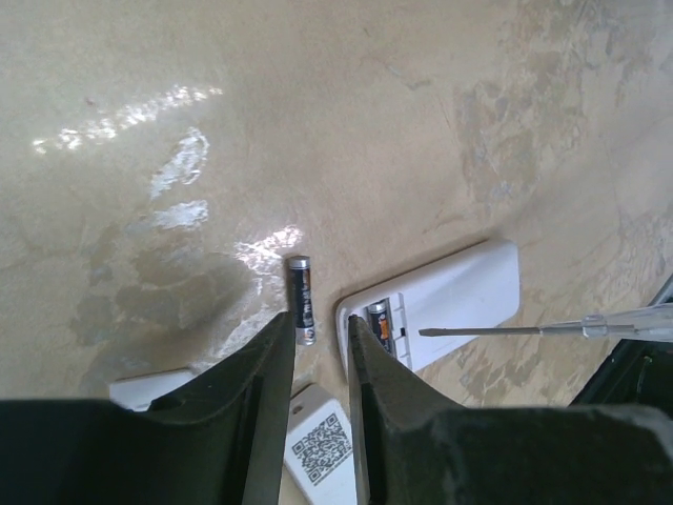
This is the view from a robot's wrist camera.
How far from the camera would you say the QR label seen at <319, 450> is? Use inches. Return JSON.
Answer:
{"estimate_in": 7.6}
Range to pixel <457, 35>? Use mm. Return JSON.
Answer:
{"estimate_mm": 231}
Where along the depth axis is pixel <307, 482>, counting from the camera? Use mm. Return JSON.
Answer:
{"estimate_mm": 193}
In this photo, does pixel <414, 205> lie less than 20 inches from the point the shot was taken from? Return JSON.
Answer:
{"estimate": true}
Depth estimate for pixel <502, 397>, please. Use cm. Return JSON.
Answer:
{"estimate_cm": 30.7}
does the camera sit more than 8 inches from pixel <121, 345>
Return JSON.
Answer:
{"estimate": false}
